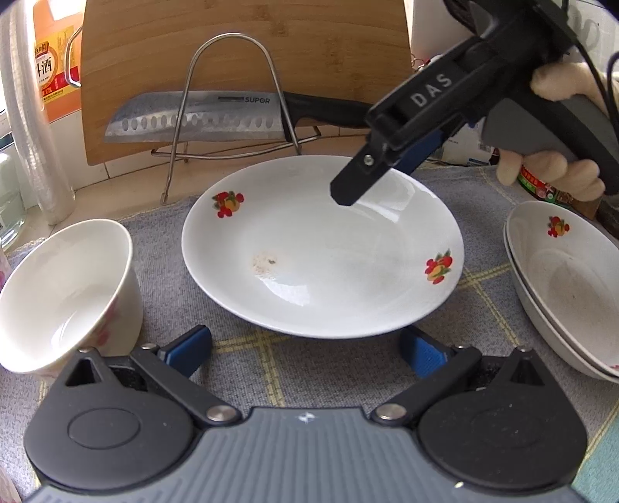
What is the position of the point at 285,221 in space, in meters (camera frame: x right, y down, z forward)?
(-0.017, -0.029, 0.220)

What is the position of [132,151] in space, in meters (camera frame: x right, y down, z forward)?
(-0.168, -0.102, 0.226)

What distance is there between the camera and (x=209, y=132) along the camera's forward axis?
0.237 meters

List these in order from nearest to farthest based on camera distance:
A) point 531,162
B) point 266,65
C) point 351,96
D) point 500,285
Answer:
point 531,162
point 500,285
point 266,65
point 351,96

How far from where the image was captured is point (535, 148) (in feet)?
0.371

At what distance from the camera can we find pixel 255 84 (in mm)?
227

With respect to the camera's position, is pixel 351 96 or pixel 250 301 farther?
pixel 351 96

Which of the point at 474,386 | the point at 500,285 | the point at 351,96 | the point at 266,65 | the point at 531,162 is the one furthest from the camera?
the point at 351,96

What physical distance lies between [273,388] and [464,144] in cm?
34.2

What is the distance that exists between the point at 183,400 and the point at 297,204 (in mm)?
190

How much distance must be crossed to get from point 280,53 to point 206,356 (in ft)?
0.860

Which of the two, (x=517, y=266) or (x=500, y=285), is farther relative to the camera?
(x=500, y=285)

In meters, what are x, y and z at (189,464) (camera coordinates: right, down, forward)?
(-0.022, 0.039, 0.041)

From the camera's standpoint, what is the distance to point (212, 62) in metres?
0.209

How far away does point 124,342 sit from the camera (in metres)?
0.122

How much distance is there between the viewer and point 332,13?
0.708 ft

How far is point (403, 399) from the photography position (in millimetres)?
64

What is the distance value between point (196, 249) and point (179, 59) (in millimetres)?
190

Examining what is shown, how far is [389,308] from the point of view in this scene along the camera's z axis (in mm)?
153

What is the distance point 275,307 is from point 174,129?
19.3 cm

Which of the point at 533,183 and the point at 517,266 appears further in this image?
the point at 533,183

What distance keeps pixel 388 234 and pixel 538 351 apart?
0.140 m

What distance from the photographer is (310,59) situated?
0.233 meters
